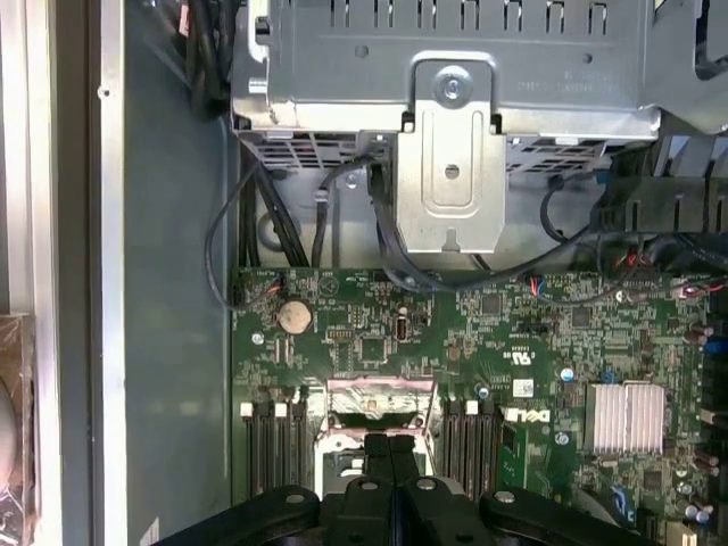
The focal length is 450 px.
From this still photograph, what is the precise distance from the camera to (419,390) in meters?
0.29

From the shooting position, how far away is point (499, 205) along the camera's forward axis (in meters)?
0.20

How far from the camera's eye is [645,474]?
29.1cm

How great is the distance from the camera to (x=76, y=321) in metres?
0.13

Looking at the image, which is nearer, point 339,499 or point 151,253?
point 339,499

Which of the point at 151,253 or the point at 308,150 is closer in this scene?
the point at 151,253

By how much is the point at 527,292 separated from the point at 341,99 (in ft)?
0.55

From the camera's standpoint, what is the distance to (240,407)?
11.15 inches

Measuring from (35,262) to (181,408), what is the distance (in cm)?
18.9

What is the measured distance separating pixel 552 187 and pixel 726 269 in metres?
0.11

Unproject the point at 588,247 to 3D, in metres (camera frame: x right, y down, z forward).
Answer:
(0.142, -0.019, 0.281)

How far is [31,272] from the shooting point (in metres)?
0.31

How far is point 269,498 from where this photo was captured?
102mm

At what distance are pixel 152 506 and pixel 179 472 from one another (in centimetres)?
2.7

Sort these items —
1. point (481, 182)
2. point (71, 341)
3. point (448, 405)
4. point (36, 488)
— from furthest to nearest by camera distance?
point (36, 488) > point (448, 405) > point (481, 182) > point (71, 341)

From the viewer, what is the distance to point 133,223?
0.503 feet

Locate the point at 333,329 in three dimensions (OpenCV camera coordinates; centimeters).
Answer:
(-1.7, 3.2, 28.4)

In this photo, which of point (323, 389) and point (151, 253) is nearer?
point (151, 253)

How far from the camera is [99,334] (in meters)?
0.13

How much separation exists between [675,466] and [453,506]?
27.5 centimetres

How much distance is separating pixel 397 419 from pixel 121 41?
0.24 meters

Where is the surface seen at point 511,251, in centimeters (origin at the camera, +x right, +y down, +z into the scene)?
(9.8, -1.7, 29.6)

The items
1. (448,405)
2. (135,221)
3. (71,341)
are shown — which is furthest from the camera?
(448,405)
